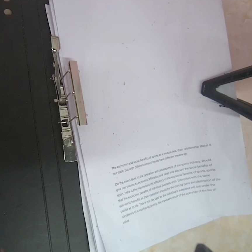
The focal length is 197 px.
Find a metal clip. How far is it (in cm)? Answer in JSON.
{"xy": [77, 92], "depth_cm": 22.2}
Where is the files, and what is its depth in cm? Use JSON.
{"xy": [141, 89], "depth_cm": 26.8}
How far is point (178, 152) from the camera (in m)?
0.279
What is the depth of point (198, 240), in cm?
28.2
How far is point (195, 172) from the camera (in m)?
0.285
